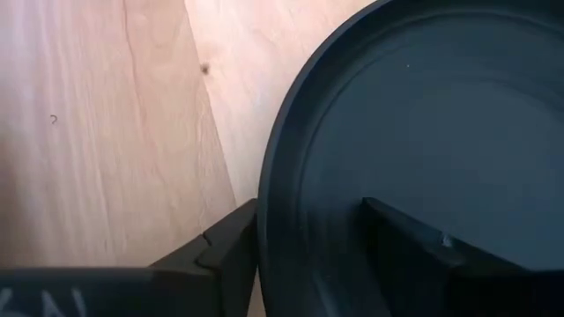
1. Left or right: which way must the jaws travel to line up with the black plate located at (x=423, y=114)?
right
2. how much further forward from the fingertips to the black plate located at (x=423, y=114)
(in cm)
1.2
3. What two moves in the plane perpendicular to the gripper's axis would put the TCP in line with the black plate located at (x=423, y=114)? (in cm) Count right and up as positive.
(4.3, 3.4)
